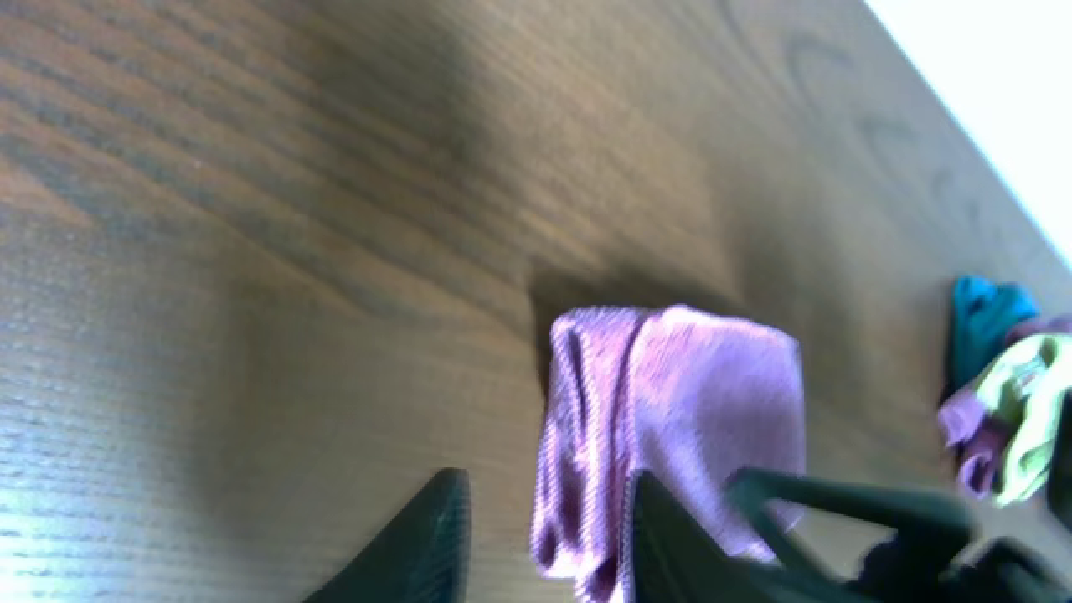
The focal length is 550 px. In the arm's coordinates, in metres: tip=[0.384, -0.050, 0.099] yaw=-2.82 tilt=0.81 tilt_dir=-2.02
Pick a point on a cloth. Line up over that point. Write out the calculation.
Cloth: at (675, 402)
Going straight down, the gripper lands at: (346, 423)
Offset right in the picture ≈ 0.119 m
Offset up in the picture ≈ 0.005 m
Picture right, in the arm's axes = (cos(yaw), sin(yaw)) = (cos(-2.82), sin(-2.82)) = (-0.949, -0.316)
Picture up, in the arm's axes = (-sin(yaw), cos(yaw)) = (0.316, -0.949)
Move = offset right × picture right + offset up × picture up = 0.119 × (-0.949, -0.316) + 0.005 × (0.316, -0.949) = (-0.111, -0.042) m
Target = tip + move = (0.384, -0.050) + (-0.111, -0.042) = (0.273, -0.092) m
Distance to move = √((-0.111)² + (-0.042)²) = 0.119 m
Already lined up (within 0.02 m)? 0.119 ≥ 0.02, so no
